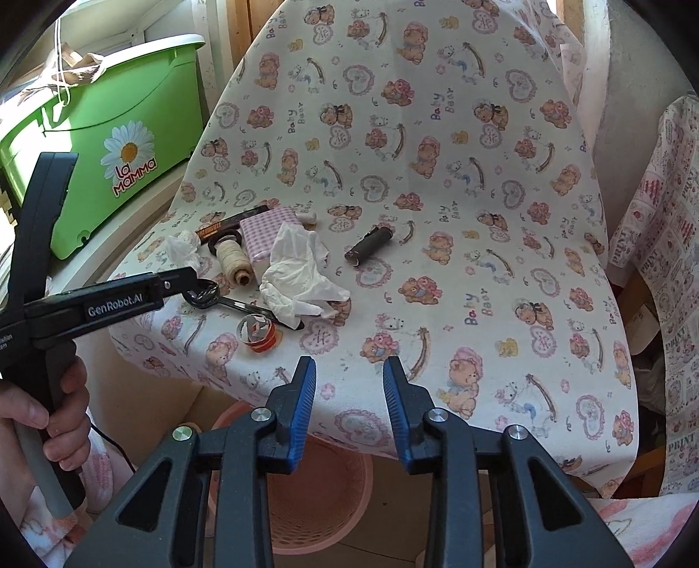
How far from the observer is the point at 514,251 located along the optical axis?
22.9 centimetres

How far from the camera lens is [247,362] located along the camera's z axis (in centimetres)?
16.6

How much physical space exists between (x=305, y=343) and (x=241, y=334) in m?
0.05

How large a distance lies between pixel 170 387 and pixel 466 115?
68.7 cm

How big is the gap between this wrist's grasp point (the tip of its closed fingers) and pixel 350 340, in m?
0.05

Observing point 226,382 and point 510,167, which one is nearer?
point 226,382

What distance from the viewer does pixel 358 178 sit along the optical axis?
29.0 cm

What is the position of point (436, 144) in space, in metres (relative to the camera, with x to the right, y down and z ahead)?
(0.092, -0.159, 0.243)

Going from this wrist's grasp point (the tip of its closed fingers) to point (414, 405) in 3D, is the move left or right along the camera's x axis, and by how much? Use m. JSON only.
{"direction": "right", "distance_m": 0.021}

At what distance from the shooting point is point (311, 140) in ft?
0.90

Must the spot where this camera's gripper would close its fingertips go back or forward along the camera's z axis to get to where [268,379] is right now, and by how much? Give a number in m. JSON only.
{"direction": "forward", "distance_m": 0.029}

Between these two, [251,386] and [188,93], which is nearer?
[251,386]

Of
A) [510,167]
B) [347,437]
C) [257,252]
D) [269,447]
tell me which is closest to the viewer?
[269,447]

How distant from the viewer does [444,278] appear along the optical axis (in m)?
0.21

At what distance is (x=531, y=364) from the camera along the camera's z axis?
0.15 m

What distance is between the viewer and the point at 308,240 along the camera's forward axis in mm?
188

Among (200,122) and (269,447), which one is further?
(200,122)

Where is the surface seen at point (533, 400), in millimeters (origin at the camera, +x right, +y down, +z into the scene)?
(120, 68, 134)

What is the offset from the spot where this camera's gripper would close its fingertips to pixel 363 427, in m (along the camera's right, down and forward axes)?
(0.007, 0.039, 0.011)

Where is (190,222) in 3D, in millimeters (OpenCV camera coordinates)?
(-206, -94, 295)

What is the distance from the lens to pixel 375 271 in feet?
0.71

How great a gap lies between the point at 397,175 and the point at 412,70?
0.404ft

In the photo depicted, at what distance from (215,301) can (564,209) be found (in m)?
0.39

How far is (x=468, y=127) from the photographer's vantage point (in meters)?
0.22

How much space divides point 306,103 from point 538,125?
25.2cm

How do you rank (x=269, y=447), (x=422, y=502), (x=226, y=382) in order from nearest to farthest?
(x=269, y=447)
(x=226, y=382)
(x=422, y=502)

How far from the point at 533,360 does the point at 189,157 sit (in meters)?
0.62
